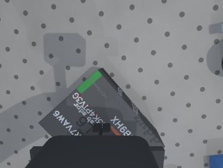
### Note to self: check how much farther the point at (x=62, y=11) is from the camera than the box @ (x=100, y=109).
1 in

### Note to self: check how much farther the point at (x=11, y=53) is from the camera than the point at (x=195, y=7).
1 in

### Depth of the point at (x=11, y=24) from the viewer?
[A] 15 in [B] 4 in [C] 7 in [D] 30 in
C

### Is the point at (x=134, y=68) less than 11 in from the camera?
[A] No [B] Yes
B

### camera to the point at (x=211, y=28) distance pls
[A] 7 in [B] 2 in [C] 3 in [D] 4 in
A

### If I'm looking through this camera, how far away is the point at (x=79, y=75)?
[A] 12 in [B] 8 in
B

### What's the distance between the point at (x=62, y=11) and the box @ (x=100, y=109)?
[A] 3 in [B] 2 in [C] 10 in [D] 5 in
D

